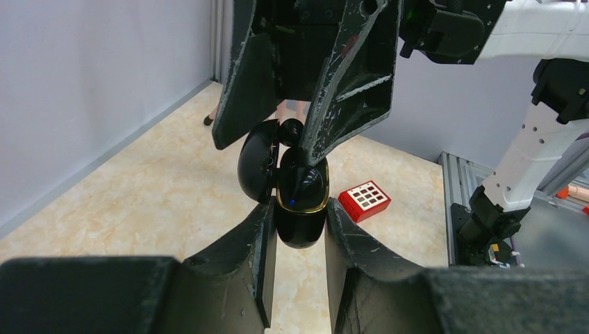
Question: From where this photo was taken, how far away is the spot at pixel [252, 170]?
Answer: 12.0 centimetres

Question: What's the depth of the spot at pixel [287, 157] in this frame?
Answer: 13.2 centimetres

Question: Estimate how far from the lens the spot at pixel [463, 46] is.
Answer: 24.8 centimetres

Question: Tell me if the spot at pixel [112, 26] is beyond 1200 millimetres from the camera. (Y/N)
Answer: N

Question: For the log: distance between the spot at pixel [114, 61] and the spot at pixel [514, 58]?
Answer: 86.5 centimetres

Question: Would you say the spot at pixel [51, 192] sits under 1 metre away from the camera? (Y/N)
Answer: Y

